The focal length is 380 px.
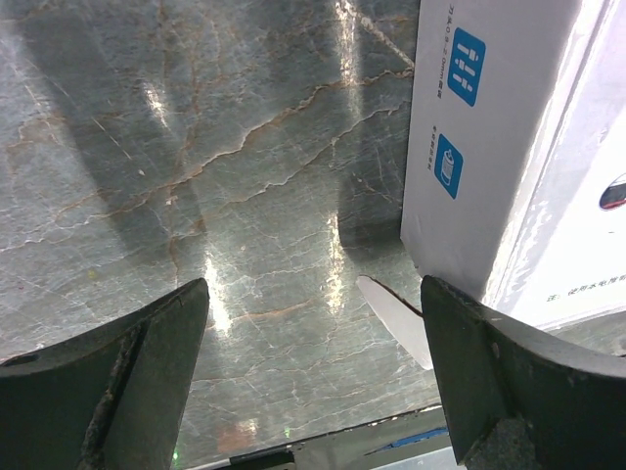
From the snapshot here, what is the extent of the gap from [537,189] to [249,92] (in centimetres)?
8.7

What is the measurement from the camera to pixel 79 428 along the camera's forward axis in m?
0.068

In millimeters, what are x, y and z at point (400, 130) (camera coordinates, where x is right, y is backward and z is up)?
(30, -143, 39)

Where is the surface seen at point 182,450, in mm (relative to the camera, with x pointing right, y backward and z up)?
(-100, -280, -158)

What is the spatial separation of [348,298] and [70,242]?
0.422 ft

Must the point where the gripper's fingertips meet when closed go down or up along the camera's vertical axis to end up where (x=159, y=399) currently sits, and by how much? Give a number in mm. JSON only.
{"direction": "down", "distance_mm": 25}

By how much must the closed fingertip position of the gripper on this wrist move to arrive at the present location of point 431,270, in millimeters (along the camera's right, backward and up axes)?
(46, -1, 5)

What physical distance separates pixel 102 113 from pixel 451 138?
0.345ft

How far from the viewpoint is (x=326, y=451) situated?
344 mm

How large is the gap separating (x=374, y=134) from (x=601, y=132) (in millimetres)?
72

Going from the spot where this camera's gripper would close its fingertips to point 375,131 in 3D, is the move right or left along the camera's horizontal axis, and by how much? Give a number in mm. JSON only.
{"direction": "right", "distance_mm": 22}

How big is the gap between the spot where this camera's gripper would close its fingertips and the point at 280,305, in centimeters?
5.1

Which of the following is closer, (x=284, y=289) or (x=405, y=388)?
(x=284, y=289)

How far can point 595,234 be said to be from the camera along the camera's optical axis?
0.366ft

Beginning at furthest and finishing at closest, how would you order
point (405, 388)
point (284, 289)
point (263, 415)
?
point (405, 388)
point (263, 415)
point (284, 289)

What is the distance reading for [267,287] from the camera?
18.3 centimetres

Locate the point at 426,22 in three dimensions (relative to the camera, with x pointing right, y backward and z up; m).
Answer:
(0.032, -0.113, 0.064)

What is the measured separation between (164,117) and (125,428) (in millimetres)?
87

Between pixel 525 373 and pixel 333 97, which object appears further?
pixel 333 97

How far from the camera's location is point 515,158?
91 mm

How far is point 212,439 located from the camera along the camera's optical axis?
27.8 cm

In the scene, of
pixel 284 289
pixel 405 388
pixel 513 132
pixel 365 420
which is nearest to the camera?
pixel 513 132

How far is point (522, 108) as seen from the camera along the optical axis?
0.085 meters

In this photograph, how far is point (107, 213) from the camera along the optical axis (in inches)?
5.36

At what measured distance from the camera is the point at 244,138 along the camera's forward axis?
0.426ft

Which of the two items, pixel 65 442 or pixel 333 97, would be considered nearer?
pixel 65 442

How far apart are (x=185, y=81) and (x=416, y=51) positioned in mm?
73
